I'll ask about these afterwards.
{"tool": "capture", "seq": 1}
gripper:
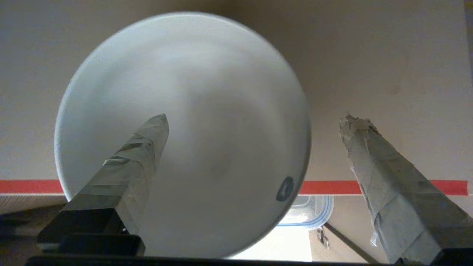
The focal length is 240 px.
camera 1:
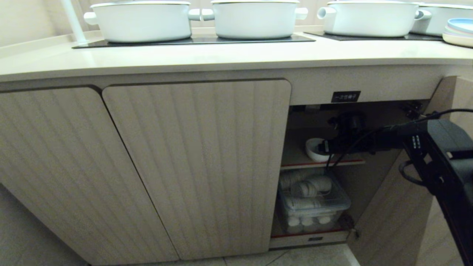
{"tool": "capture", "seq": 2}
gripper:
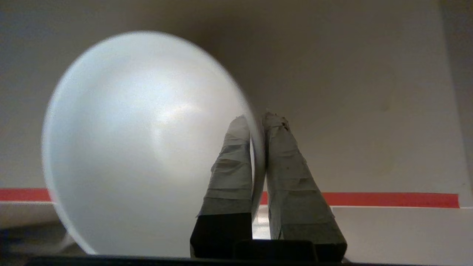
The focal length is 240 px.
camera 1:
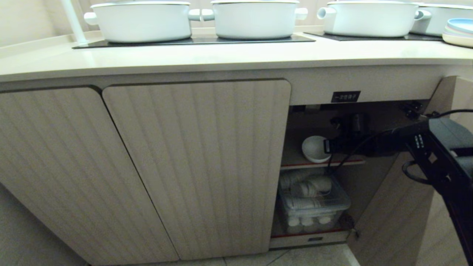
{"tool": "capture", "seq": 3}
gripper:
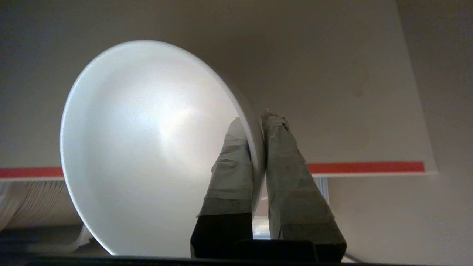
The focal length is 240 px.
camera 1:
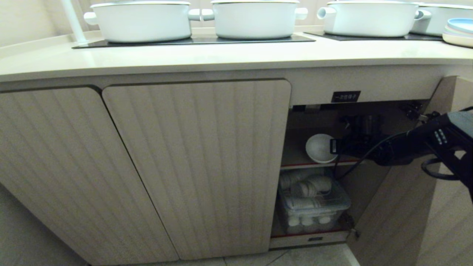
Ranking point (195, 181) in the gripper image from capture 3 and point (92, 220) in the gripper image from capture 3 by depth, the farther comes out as point (195, 181) in the gripper image from capture 3.
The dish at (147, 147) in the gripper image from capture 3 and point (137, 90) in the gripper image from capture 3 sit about 4 cm from each other.
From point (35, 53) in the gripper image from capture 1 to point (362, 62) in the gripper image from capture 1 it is 25 cm.
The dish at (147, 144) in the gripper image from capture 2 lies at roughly 17 cm from the camera.
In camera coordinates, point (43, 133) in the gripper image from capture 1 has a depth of 17 cm.
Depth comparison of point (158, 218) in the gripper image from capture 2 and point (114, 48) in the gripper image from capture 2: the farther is point (158, 218) in the gripper image from capture 2.
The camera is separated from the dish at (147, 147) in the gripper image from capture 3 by 17 cm.
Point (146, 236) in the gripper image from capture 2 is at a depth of 14 cm.
